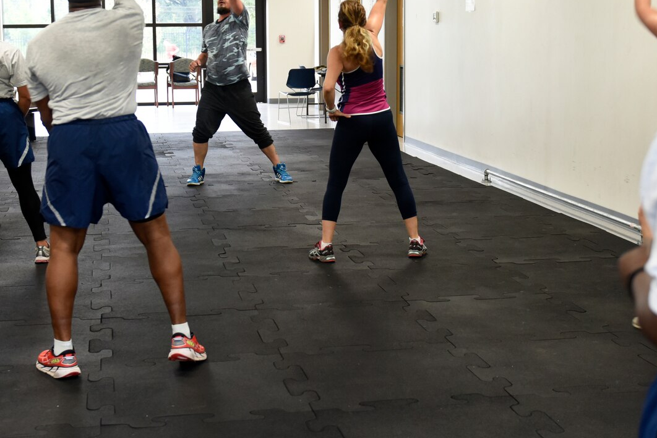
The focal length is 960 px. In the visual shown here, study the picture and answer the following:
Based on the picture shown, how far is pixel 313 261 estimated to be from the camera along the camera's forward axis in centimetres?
540

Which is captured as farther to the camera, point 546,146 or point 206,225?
point 546,146

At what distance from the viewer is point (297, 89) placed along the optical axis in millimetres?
14685

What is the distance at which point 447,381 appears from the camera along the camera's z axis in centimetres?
361

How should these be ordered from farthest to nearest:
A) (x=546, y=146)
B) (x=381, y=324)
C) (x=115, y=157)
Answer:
(x=546, y=146) > (x=381, y=324) > (x=115, y=157)

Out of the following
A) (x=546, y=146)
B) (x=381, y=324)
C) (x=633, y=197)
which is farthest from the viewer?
(x=546, y=146)

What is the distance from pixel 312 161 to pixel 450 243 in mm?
4009

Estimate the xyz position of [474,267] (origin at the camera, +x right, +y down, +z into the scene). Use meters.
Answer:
(0.80, 0.26, 5.28)

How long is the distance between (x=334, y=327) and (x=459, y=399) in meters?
0.93

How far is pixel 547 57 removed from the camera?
7562 mm

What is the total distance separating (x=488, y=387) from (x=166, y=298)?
1254mm

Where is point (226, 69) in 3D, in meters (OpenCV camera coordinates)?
(-0.84, -1.23, 7.78)

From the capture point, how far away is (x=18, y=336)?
4.10m

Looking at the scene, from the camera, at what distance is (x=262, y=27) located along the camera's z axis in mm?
17540

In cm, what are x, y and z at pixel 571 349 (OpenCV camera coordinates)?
(99, 53, 396)

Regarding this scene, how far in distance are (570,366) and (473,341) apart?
444 mm

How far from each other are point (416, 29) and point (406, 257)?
6030mm

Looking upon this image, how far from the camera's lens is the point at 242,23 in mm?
7541

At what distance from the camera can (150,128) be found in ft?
41.6

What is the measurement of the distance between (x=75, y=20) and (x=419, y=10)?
793cm

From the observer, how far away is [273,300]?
4663 mm

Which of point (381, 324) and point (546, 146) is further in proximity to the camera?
point (546, 146)
